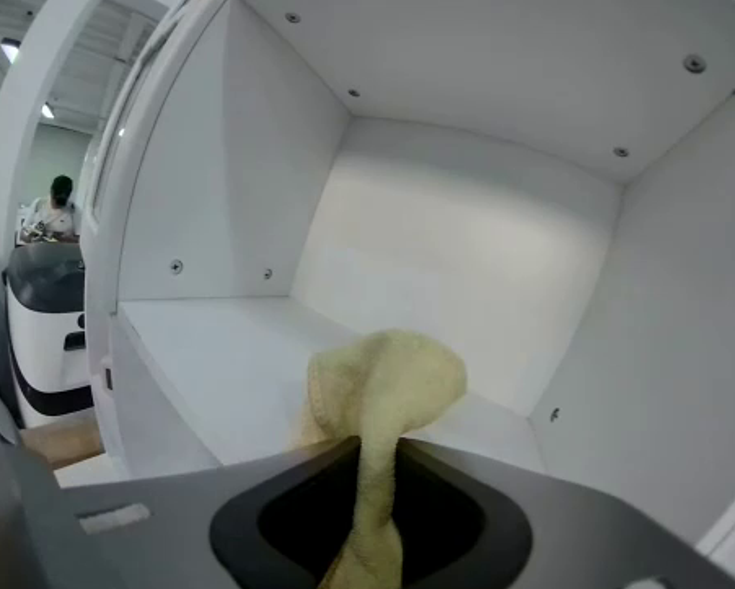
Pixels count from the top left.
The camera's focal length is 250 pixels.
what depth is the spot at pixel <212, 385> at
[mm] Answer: 148
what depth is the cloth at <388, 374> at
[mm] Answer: 107
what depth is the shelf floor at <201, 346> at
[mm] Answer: 182
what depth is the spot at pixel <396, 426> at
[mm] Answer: 94
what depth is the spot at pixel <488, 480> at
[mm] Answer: 57
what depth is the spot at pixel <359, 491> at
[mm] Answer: 88
